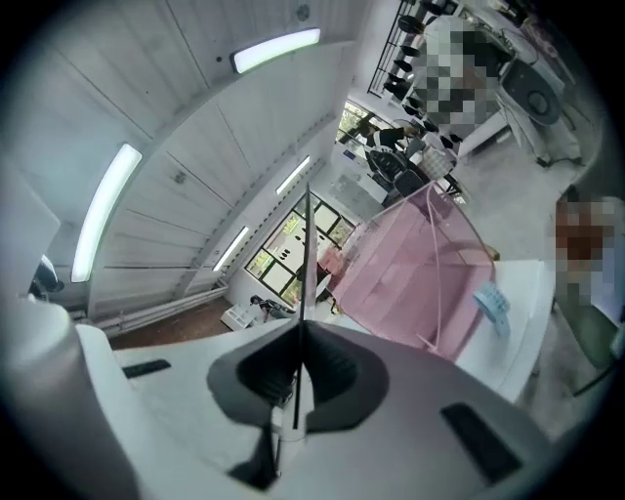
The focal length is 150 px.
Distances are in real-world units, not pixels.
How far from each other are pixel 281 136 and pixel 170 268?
3.123 m

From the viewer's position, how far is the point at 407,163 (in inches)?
54.77

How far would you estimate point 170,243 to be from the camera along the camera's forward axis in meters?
1.790

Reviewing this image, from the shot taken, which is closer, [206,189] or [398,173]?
[398,173]

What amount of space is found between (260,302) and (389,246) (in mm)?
4156

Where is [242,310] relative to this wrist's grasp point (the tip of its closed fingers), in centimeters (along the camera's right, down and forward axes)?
(-188.0, 173.3, 390.5)

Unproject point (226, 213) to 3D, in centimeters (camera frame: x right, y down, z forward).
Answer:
(-156.0, -70.8, 262.9)

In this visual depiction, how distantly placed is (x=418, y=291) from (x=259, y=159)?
292.7 centimetres

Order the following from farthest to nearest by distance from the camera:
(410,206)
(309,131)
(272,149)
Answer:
(309,131) > (272,149) > (410,206)

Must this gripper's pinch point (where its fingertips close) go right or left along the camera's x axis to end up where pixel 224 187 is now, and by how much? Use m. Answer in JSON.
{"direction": "left", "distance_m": 1.328}

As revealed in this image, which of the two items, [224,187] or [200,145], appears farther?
[224,187]

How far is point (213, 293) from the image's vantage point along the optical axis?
3500mm

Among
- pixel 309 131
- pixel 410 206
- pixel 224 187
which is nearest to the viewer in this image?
pixel 410 206

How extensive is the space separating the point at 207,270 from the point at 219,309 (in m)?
1.175

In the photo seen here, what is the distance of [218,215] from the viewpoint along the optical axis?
246.0 centimetres

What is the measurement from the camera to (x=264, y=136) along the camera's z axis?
6.632ft

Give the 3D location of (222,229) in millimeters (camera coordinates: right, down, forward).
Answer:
(-1663, -411, 2680)

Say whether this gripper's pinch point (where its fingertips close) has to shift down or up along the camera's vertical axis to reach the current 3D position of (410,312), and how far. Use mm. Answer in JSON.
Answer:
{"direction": "down", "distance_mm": 92}

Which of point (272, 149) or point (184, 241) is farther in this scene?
point (272, 149)

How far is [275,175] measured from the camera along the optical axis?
2.860m

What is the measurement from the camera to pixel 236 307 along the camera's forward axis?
12.754 feet

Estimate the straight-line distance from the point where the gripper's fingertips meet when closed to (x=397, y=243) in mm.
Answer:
296

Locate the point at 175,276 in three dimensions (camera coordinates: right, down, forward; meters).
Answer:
(-2.547, 0.526, 2.297)

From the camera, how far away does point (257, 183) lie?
278.6 centimetres

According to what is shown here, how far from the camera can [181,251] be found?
6.928 ft

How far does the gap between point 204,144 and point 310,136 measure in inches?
97.60

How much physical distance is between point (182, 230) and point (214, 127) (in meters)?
1.547
